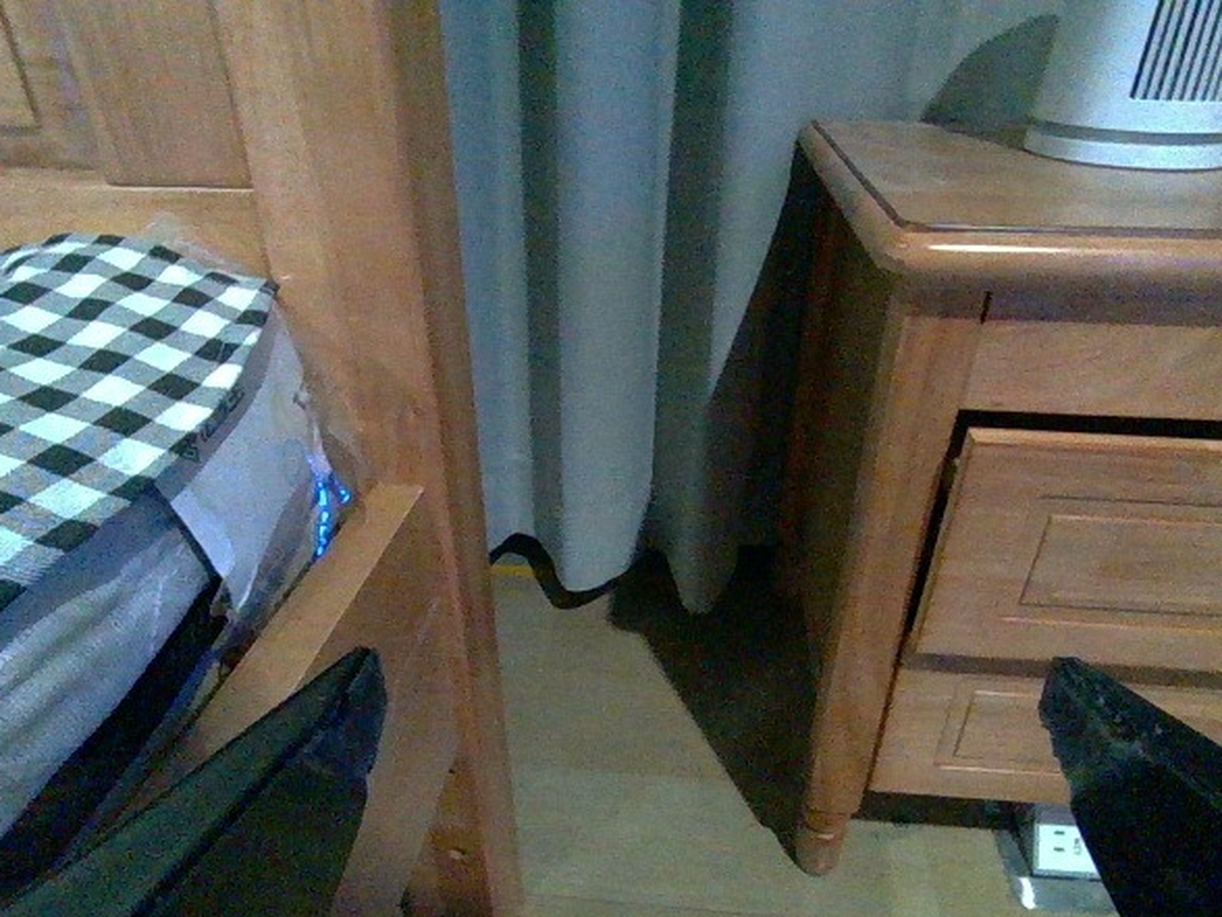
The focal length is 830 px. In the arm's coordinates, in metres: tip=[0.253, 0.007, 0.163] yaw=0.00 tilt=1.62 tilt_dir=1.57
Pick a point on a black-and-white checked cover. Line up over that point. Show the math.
Black-and-white checked cover: pixel (94, 394)
Where the gripper would land: below the image
Gap right in the image ≈ -0.165 m
Gap up in the image ≈ 0.147 m
Image right, in the arm's axes = (cos(yaw), sin(yaw)) = (cos(0.00), sin(0.00)) = (1.000, 0.000)
Image up, in the arm's axes = (-sin(yaw), cos(yaw)) = (0.000, 1.000)
Move = gap right × image right + gap up × image up = -0.165 × (1.000, 0.000) + 0.147 × (0.000, 1.000) = (-0.165, 0.147) m
Goal = tip + move = (0.253, 0.007) + (-0.165, 0.147) = (0.088, 0.154) m
Distance to move = √((-0.165)² + 0.147²) = 0.221 m
Already lined up (within 0.02 m)? 0.221 ≥ 0.02, so no
